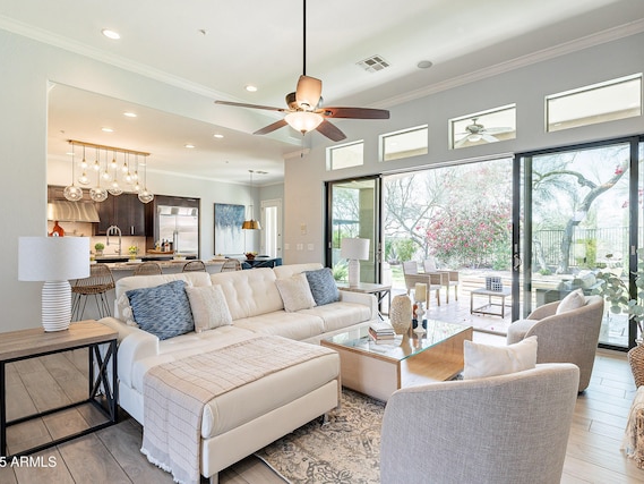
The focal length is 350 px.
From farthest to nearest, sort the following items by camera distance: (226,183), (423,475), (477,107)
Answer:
(226,183)
(477,107)
(423,475)

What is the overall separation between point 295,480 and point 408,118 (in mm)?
4724

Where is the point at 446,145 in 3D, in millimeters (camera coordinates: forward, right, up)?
(4710, 1698, 1308)

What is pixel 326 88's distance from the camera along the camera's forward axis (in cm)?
498

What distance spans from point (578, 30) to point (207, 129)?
4.79 metres

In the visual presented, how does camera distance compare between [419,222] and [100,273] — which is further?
[419,222]

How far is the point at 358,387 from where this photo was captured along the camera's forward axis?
8.80 ft

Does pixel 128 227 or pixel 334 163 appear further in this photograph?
pixel 128 227

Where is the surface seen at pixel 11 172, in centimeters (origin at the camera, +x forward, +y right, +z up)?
(369, -312, 70)

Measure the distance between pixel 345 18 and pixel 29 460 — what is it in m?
4.01

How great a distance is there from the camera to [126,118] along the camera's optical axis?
4994 millimetres

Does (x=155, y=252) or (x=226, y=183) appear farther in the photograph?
(x=226, y=183)

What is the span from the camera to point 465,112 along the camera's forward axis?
14.9 ft

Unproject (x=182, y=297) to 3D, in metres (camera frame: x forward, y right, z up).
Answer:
(2.94, -1.14, -0.46)

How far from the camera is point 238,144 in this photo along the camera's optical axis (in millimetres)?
6283

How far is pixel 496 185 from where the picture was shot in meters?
8.06

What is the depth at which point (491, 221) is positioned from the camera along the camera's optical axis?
27.3 feet

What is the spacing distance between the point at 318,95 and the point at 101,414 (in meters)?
2.80

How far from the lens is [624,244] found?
351 centimetres

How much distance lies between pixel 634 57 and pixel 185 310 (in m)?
4.86

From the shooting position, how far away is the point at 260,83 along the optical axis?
4.79 metres

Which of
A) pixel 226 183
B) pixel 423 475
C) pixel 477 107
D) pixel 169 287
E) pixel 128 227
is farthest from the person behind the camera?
pixel 226 183

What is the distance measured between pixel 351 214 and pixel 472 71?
2753mm
